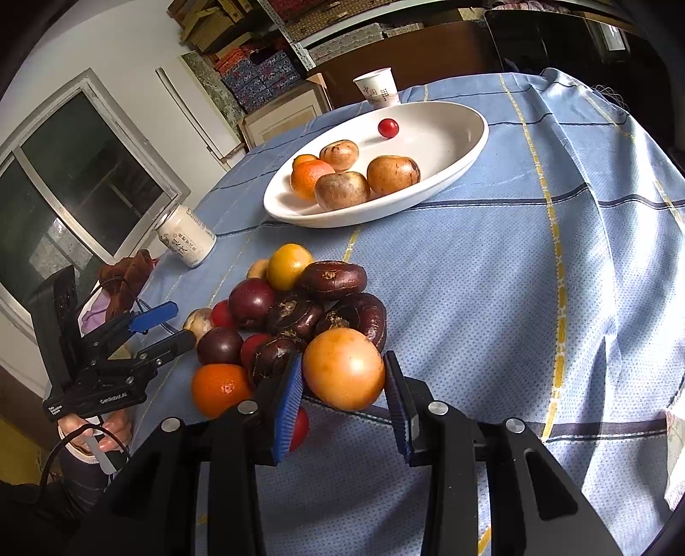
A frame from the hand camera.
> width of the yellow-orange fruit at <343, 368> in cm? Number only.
3.8
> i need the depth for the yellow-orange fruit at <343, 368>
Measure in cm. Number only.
10.2
